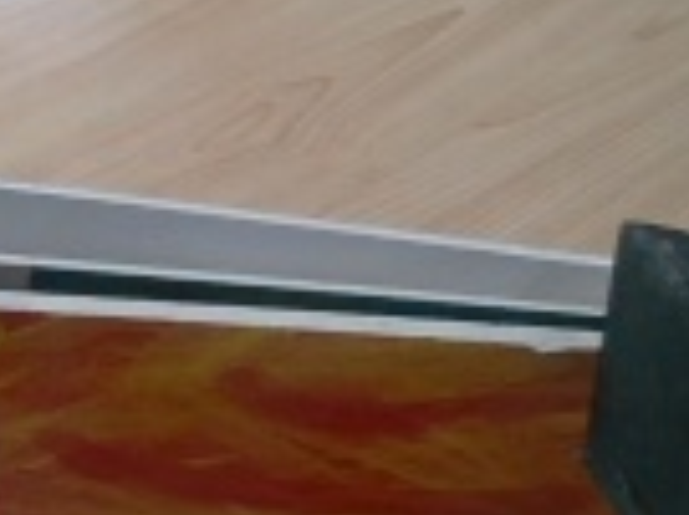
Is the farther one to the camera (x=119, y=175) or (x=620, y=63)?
(x=620, y=63)

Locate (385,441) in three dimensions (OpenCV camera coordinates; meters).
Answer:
(0.004, 0.021, 0.128)

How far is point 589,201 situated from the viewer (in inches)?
13.43

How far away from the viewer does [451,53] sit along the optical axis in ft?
1.30

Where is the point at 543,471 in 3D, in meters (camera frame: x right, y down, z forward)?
(0.024, 0.026, 0.137)

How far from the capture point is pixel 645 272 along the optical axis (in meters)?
0.10

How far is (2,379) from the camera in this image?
0.11 m

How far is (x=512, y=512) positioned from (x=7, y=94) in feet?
0.85

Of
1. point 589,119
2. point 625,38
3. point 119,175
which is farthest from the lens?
point 625,38

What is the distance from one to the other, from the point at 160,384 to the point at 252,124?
0.795 feet

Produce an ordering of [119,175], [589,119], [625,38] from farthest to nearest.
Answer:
[625,38] → [589,119] → [119,175]

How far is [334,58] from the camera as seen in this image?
386mm

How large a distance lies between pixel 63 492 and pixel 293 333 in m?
0.04

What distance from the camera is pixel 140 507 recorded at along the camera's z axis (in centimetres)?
13.1

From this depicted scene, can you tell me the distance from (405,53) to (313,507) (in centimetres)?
27.8

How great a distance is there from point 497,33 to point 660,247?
31.8 cm

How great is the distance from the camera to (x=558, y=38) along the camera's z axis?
412mm

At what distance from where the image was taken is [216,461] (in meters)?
0.13

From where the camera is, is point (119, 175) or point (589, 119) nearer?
point (119, 175)

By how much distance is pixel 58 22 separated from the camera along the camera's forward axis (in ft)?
1.27

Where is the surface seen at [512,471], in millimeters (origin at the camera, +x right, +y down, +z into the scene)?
(20, 26, 135)

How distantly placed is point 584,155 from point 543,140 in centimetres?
1.3
